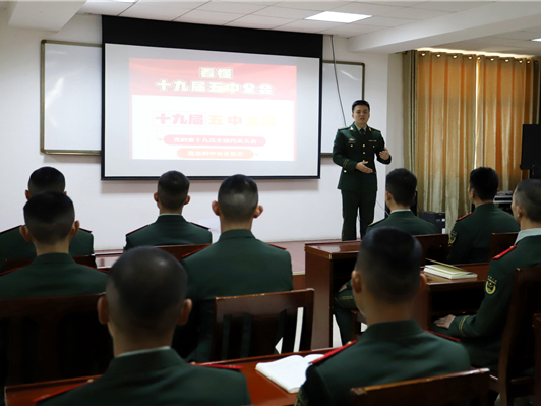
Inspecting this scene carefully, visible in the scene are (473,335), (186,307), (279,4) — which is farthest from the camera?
(279,4)

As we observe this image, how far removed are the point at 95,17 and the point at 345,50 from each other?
3.20 meters

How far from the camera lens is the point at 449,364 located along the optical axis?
1.23 metres

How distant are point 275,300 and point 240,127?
18.3 ft

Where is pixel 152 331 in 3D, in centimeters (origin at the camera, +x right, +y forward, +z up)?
(-23, 110, -24)

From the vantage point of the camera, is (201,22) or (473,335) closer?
(473,335)

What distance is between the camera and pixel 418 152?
8.35 metres

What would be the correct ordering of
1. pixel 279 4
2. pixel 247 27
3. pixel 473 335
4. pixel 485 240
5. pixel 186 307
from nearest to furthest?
1. pixel 186 307
2. pixel 473 335
3. pixel 485 240
4. pixel 279 4
5. pixel 247 27

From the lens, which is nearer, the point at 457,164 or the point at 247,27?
the point at 247,27

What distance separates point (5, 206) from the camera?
246 inches

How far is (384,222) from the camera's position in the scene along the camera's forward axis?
3.28m

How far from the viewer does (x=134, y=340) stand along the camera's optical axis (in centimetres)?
109

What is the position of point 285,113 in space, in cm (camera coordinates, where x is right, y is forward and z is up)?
(19, 737, 115)

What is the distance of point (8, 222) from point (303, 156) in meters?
3.59

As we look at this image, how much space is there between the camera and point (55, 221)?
197 cm

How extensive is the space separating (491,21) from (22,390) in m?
5.70

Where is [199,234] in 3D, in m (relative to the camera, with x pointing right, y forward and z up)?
(-0.38, 3.06, -0.17)

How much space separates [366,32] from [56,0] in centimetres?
382

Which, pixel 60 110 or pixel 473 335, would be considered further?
pixel 60 110

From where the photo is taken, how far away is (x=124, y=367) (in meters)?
1.03

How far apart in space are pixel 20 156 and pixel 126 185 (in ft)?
3.85

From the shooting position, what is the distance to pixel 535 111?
30.1 ft

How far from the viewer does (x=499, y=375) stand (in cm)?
222
